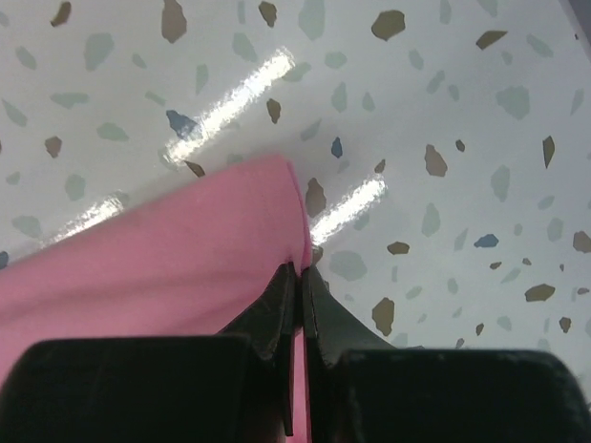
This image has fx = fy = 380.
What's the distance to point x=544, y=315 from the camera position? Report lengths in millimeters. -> Roughly 248 millimeters.
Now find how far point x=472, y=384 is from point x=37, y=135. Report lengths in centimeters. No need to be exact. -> My estimate is 23 centimeters.
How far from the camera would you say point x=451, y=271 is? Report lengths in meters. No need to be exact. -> Point x=451, y=271 sits about 0.24 meters away.
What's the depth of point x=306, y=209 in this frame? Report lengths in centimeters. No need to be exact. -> Around 22 centimeters.
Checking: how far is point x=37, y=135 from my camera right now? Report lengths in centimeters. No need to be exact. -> Approximately 20 centimeters.
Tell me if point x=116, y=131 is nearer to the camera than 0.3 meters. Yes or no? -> yes
